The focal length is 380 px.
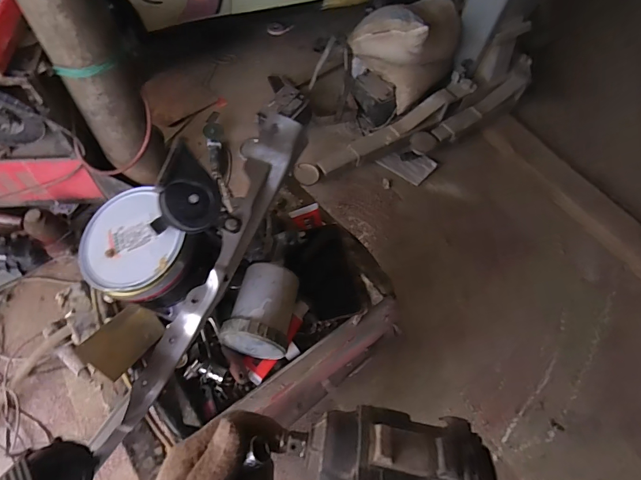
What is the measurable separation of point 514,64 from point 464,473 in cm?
234.5

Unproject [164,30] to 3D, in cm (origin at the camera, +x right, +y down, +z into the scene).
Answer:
(-83.2, -111.6, 195.5)

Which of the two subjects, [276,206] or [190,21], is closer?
[276,206]

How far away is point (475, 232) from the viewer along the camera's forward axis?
1.82 metres

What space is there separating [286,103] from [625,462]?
74.32 inches

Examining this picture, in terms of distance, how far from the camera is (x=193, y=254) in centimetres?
50.4

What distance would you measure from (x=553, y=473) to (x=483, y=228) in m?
0.96

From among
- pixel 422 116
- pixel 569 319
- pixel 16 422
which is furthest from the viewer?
pixel 422 116

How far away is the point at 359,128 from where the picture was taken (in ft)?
6.84

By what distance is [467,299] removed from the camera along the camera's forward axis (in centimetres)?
164.7

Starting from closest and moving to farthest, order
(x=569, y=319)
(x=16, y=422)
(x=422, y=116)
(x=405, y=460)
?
(x=405, y=460), (x=16, y=422), (x=569, y=319), (x=422, y=116)

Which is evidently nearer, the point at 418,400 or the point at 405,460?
the point at 405,460

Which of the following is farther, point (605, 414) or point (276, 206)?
point (605, 414)

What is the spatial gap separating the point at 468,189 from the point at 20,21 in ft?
6.09

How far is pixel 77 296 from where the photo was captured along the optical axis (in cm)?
59.3

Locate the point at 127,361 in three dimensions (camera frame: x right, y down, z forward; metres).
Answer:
(-0.280, 0.177, 0.528)

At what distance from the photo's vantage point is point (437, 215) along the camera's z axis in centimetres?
185.1

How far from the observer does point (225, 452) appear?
270 millimetres

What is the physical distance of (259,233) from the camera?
25.33 inches

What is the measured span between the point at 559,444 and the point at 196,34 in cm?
248.8

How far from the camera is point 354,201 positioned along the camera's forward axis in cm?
181.0

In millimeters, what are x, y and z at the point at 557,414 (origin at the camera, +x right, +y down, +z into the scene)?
(838, 623, 1452)

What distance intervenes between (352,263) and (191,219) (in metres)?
0.30
